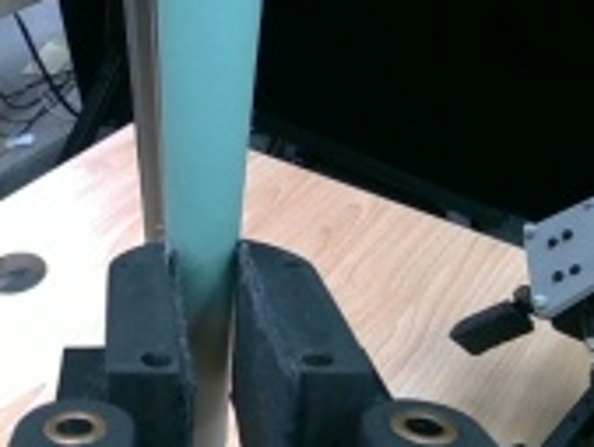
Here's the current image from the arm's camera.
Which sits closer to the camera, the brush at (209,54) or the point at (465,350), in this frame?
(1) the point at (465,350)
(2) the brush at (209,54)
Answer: 2
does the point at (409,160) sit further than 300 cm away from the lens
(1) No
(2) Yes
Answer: 1
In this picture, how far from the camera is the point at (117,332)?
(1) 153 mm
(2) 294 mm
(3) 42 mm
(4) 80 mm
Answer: 4
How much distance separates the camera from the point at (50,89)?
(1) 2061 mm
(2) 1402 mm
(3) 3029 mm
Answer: 1
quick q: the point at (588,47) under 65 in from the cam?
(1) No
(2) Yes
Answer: 2
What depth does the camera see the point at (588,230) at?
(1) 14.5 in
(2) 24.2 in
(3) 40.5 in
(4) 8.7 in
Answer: 1
